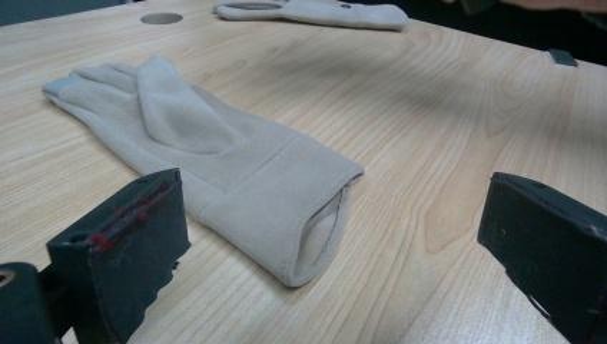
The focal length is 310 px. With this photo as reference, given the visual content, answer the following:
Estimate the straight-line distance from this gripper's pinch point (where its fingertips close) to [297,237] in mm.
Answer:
47

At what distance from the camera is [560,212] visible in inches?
2.53

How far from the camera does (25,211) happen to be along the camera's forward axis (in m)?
0.154

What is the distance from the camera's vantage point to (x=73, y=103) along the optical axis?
0.223m

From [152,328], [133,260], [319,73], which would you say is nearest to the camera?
[133,260]

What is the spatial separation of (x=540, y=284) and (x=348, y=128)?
168 millimetres

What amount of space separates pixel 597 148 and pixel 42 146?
0.378 metres

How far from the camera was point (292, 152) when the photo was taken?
0.201 metres

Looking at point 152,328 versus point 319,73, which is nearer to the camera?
point 152,328

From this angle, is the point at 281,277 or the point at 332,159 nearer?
the point at 281,277

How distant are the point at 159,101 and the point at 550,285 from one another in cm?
22.0

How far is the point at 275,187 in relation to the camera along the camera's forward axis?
17.7 centimetres

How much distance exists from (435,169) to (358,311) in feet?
0.362

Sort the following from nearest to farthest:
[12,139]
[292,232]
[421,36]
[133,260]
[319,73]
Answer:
[133,260] → [292,232] → [12,139] → [319,73] → [421,36]

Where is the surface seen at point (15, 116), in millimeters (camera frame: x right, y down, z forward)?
(-200, -38, 214)

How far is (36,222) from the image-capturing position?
149 mm

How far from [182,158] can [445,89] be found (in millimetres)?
235

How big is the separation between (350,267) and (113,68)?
0.248 meters

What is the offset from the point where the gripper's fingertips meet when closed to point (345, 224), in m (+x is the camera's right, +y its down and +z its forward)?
(0.012, 0.019, 0.046)

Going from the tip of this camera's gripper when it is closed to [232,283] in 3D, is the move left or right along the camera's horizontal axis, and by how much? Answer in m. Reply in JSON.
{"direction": "left", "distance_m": 0.040}

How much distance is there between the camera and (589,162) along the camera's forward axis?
21.2 cm

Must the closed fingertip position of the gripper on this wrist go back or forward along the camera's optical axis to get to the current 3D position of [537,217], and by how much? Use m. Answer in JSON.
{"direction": "back", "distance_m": 0.045}

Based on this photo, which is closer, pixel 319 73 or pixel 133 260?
pixel 133 260

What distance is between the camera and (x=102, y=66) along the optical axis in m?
0.255

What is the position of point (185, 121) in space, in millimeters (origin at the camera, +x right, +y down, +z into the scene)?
(-79, -34, 207)

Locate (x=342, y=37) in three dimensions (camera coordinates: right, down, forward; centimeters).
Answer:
(4.6, -15.9, 36.8)

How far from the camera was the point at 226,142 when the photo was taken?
20.4 cm
